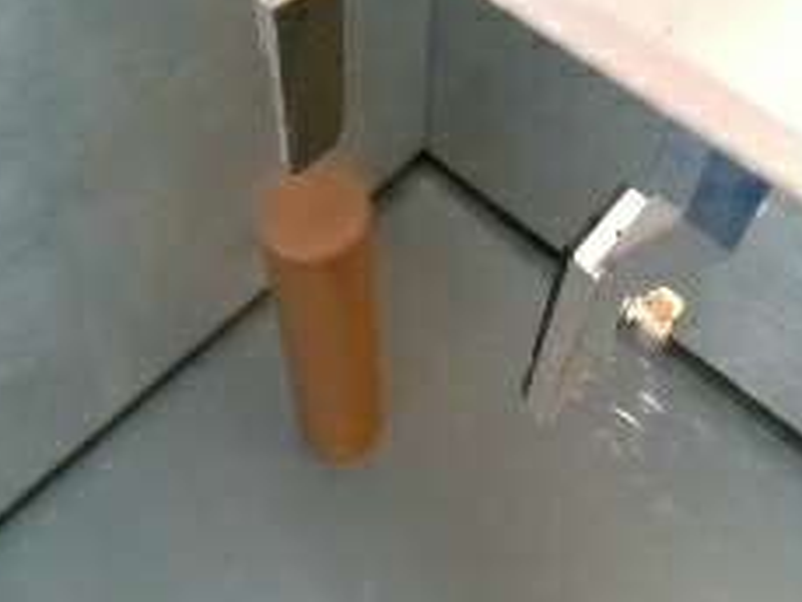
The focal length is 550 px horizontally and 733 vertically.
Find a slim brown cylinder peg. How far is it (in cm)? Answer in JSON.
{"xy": [316, 222], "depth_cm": 19.0}
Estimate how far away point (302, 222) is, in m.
0.19
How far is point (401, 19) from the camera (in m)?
0.34
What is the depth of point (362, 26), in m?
0.32
